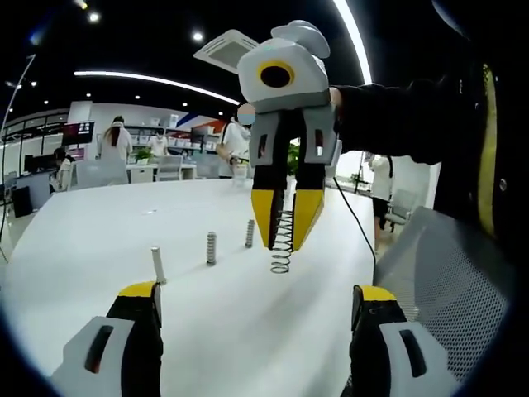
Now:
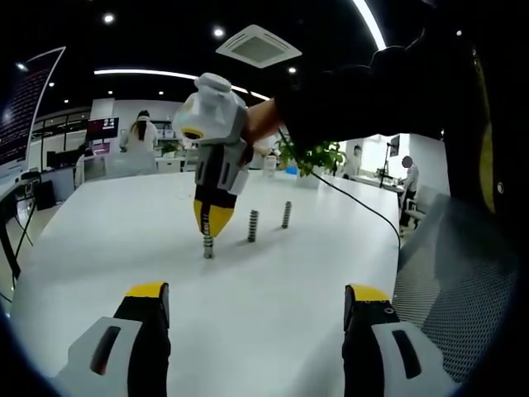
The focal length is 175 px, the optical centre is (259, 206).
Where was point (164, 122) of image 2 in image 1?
[139, 128]
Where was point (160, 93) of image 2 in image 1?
[137, 97]
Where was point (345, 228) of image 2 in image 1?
[316, 244]
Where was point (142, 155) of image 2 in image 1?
[115, 162]
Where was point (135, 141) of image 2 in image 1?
[108, 147]
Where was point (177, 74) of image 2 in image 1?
[154, 79]
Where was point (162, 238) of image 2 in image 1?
[121, 261]
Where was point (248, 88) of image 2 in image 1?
[223, 94]
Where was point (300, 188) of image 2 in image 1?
hidden
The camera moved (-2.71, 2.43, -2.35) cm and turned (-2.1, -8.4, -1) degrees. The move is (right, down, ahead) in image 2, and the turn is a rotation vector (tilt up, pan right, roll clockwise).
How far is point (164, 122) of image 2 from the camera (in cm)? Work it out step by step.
In image 1: (139, 128)
Lens distortion: too large to triangulate
Depth by eye ≈ 421.0 cm
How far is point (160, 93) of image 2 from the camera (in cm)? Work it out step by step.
In image 1: (137, 97)
Lens distortion: too large to triangulate
Depth by eye ≈ 382.2 cm
